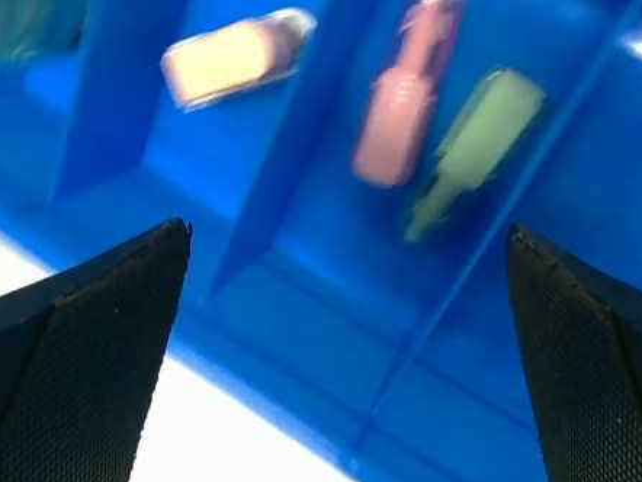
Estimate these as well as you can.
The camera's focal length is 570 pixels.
(1) Estimate the physical length of the pale green tube at (478,147) from the picture. Answer in cm.
Solution: 8.3 cm.
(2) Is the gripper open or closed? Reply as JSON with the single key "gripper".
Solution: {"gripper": "open"}
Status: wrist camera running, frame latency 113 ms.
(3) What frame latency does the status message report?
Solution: 113 ms
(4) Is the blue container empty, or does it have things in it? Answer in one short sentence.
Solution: The blue container has a few things in it.
(5) Grasp planning: width of the pale green tube at (478,147) (cm)?
Solution: 2.4 cm.
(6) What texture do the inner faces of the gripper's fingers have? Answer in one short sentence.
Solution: They have a fine, ridged or mesh-like texture.
